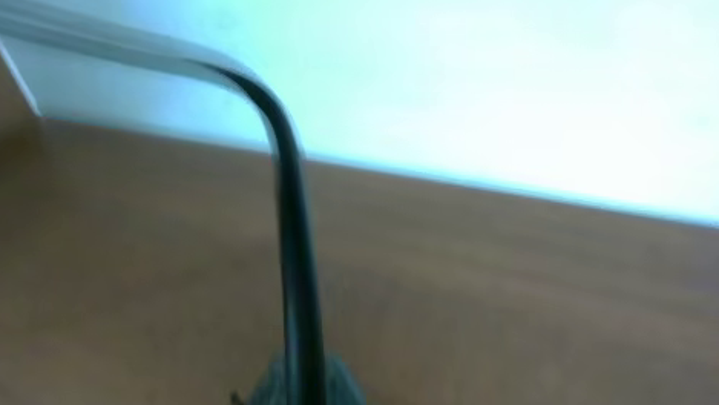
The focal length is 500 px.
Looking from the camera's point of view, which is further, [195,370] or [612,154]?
[612,154]

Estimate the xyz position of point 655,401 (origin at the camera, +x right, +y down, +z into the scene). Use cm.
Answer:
(19.2, 13.0, 34.4)

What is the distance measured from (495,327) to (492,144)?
0.623 ft

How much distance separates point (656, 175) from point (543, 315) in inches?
6.70

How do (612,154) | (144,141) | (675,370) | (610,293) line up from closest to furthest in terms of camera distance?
(675,370)
(610,293)
(612,154)
(144,141)

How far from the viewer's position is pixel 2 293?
48.0 cm

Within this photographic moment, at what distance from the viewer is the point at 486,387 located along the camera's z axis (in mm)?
361

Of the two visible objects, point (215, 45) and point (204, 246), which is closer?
point (204, 246)

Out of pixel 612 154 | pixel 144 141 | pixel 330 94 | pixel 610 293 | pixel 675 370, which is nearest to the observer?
pixel 675 370

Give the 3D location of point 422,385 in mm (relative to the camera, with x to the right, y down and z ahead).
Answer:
(44, 132, 366)

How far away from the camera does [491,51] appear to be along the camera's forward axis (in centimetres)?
45.1

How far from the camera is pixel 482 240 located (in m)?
0.477

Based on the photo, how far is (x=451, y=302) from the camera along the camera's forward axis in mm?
423

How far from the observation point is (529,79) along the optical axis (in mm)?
451

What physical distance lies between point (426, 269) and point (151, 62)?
1.527 feet

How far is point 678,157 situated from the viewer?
1.444 ft

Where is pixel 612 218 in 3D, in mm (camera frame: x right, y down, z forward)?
(233, 15, 482)

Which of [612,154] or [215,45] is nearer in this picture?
[612,154]

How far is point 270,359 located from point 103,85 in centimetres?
55.3

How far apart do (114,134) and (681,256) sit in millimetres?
730

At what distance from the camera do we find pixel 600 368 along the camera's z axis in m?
0.365

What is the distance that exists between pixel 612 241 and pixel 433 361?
203mm

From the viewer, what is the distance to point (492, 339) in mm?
392
